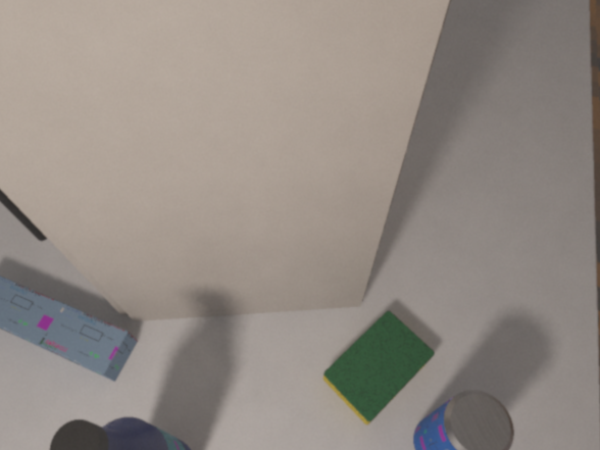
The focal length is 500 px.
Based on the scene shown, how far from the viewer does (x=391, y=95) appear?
0.925 feet

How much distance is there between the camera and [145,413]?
1.719 feet

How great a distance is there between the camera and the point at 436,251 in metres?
0.62

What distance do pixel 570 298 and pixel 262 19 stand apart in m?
0.51

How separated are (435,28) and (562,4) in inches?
28.79

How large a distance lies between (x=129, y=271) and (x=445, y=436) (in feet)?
0.99

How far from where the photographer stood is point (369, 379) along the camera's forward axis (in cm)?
51.5

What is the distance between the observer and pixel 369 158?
332 millimetres

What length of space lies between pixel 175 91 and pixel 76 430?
211 mm

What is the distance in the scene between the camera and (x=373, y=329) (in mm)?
541

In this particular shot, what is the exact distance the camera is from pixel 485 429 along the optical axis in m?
0.39

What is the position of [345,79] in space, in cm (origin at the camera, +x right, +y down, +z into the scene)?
(2.4, -7.7, 26.8)

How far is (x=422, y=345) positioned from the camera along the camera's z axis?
1.745 feet

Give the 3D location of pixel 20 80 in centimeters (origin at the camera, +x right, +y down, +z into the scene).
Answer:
(-14.1, -7.3, 24.9)

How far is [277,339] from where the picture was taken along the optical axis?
0.56 m

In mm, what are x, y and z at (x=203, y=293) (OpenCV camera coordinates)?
(-99, 70, 513)

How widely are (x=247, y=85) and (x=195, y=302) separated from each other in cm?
32.2
